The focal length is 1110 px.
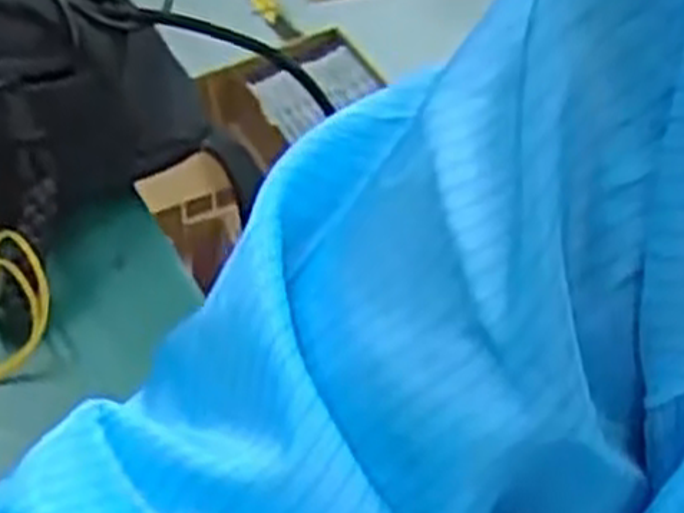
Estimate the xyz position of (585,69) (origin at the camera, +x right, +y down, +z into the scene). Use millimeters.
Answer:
(47, -36, 217)

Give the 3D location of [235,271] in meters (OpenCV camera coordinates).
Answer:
(-0.027, 0.004, 0.284)

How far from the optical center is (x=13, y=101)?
411 mm

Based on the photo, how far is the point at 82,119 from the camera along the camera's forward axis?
1.414 feet

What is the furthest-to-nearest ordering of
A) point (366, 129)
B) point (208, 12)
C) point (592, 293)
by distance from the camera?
point (208, 12) → point (366, 129) → point (592, 293)

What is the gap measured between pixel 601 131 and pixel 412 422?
0.251ft

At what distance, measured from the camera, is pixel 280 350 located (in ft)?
0.861

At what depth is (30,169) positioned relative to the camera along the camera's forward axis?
41.3 centimetres

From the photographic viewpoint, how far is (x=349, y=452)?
0.845 feet

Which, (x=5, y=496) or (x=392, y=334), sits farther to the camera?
(x=5, y=496)

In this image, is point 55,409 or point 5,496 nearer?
point 5,496

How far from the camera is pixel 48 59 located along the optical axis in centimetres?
41.3

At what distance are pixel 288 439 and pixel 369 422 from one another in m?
0.019

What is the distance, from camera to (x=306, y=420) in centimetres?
25.6

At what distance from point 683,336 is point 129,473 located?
0.142 m

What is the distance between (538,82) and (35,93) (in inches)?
9.66

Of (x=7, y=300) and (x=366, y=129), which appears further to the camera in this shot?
(x=7, y=300)

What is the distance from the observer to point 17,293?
411 mm

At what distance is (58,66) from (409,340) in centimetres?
22.4

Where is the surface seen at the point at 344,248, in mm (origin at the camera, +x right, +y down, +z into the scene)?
(1, -2, 270)

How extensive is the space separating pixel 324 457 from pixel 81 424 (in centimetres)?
7.4

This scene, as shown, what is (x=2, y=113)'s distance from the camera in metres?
0.407

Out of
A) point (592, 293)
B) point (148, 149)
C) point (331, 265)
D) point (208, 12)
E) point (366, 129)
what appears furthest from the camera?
point (208, 12)
